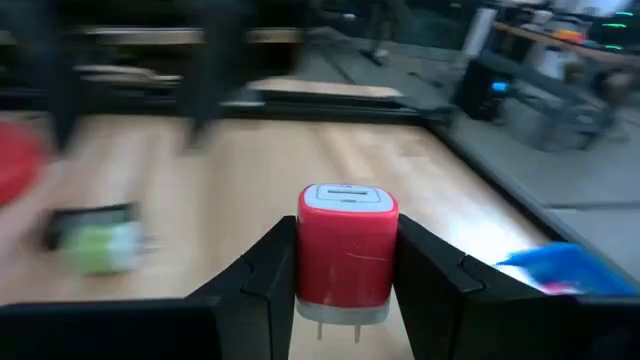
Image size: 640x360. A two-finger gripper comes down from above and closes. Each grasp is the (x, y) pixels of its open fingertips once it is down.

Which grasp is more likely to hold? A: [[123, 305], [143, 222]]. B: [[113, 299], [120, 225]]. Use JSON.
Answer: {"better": "B", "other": "blocked"}

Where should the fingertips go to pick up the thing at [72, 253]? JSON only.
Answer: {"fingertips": [[54, 276], [157, 243]]}

